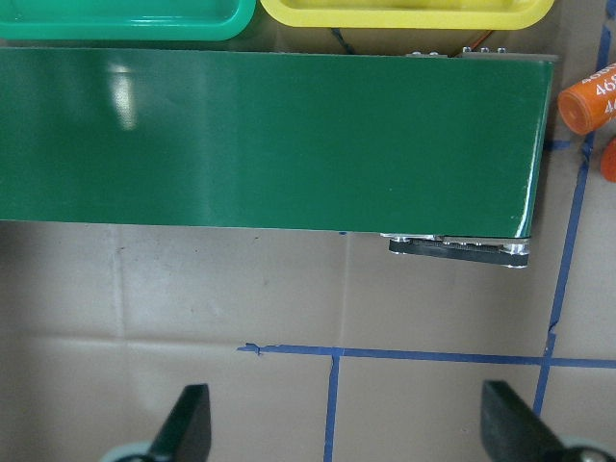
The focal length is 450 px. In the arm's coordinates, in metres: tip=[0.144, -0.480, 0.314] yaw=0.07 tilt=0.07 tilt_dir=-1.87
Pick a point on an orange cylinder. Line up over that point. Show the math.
Orange cylinder: at (587, 105)
Spot straight below the gripper: (329, 232)
Error right in the picture ≈ 0.230 m
Error up in the picture ≈ 0.119 m
Picture right, in the arm's axes = (cos(yaw), sin(yaw)) = (cos(0.07), sin(0.07)) = (0.998, 0.070)
Picture up, in the arm's axes = (-sin(yaw), cos(yaw)) = (-0.070, 0.998)
Move = error right × picture right + error up × picture up = 0.230 × (0.998, 0.070) + 0.119 × (-0.070, 0.998) = (0.221, 0.135) m
Goal = tip + move = (0.144, -0.480) + (0.221, 0.135) = (0.365, -0.345) m
Distance to move = √(0.221² + 0.135²) = 0.259 m
Lined up to begin with (within 0.02 m)? 0.259 ≥ 0.02, so no
